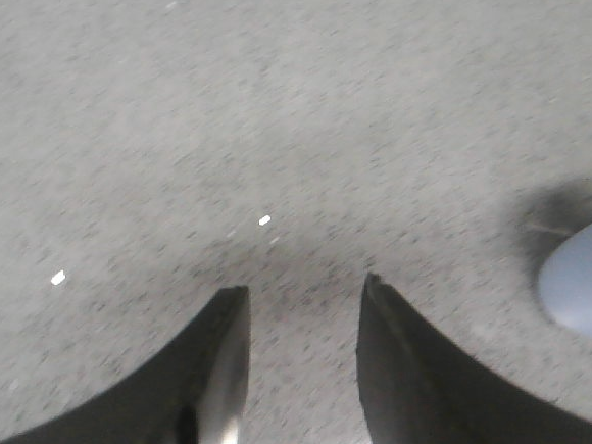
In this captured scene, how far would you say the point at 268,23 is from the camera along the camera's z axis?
37.2 cm

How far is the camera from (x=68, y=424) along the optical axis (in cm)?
6.7

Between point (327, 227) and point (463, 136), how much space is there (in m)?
0.118

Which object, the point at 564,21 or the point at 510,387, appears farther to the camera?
the point at 564,21

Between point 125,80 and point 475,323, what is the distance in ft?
0.954

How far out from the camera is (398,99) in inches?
14.08

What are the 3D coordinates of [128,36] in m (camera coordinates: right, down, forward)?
(-0.123, -0.136, 0.367)

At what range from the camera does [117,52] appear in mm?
364

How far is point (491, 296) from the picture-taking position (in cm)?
32.4

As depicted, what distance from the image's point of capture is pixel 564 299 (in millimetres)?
281

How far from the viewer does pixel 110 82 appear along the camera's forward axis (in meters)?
0.358

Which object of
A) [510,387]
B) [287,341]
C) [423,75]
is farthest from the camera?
[423,75]

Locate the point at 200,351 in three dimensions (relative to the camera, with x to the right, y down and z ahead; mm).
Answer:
(-16, 22, 87)

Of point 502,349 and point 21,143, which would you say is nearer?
point 502,349

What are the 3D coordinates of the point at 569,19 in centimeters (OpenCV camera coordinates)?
(20.8, -15.4, 37.6)

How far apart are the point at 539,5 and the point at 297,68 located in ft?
0.638

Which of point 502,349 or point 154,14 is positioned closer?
point 502,349

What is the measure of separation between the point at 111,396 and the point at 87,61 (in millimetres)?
343

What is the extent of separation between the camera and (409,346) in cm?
8.7

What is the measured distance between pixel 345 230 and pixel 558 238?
142 millimetres

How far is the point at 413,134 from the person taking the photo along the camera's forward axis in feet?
1.152

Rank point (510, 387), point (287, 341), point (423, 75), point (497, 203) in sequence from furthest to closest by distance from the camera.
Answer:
point (423, 75) → point (497, 203) → point (287, 341) → point (510, 387)

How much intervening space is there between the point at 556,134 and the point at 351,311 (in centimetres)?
19.4
